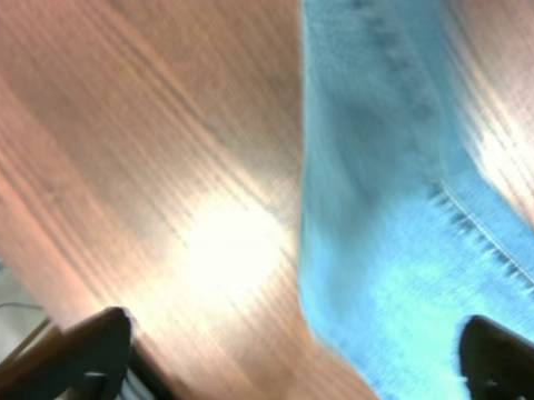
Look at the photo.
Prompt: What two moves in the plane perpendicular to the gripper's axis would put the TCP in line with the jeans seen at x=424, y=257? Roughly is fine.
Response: It's 4 inches to the right and 3 inches down.

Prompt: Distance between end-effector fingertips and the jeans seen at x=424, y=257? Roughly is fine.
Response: 7 inches in a straight line.

